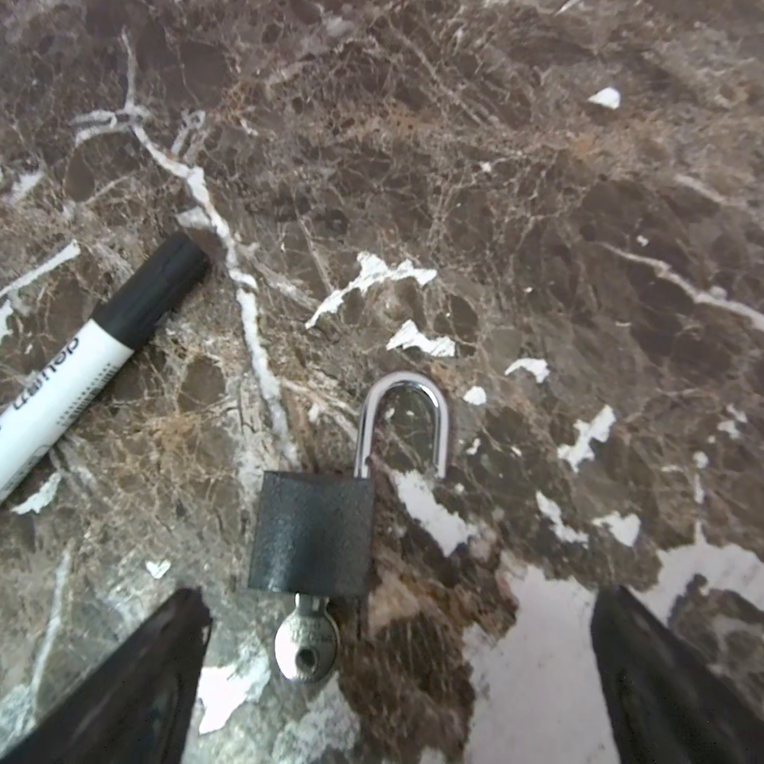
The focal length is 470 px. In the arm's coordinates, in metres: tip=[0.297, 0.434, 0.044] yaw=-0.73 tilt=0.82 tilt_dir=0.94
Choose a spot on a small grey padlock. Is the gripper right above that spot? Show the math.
Small grey padlock: at (312, 534)
Where the gripper would land: (405, 591)
Gap right in the picture ≈ -0.023 m
Gap up in the picture ≈ 0.014 m
Picture right, in the arm's axes = (cos(yaw), sin(yaw)) = (cos(-0.73), sin(-0.73)) = (0.745, -0.667)
Picture up, in the arm's axes = (-sin(yaw), cos(yaw)) = (0.667, 0.745)
Move = gap right × picture right + gap up × picture up = -0.023 × (0.745, -0.667) + 0.014 × (0.667, 0.745) = (-0.008, 0.026) m
Goal = tip + move = (0.297, 0.434) + (-0.008, 0.026) = (0.289, 0.460) m
Length of the move = √((-0.008)² + 0.026²) = 0.027 m
Lined up (within 0.02 m)? 0.027 ≥ 0.02, so no
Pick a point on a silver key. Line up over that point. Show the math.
Silver key: at (308, 633)
Where the gripper would land: (405, 591)
Gap right in the picture ≈ -0.025 m
Gap up in the picture ≈ -0.009 m
Picture right, in the arm's axes = (cos(yaw), sin(yaw)) = (cos(-0.73), sin(-0.73)) = (0.745, -0.667)
Picture up, in the arm's axes = (-sin(yaw), cos(yaw)) = (0.667, 0.745)
Move = gap right × picture right + gap up × picture up = -0.025 × (0.745, -0.667) + (-0.009) × (0.667, 0.745) = (-0.025, 0.010) m
Goal = tip + move = (0.297, 0.434) + (-0.025, 0.010) = (0.272, 0.444) m
Length of the move = √((-0.025)² + 0.010²) = 0.027 m
Lined up before moving (within 0.02 m)? 0.027 ≥ 0.02, so no
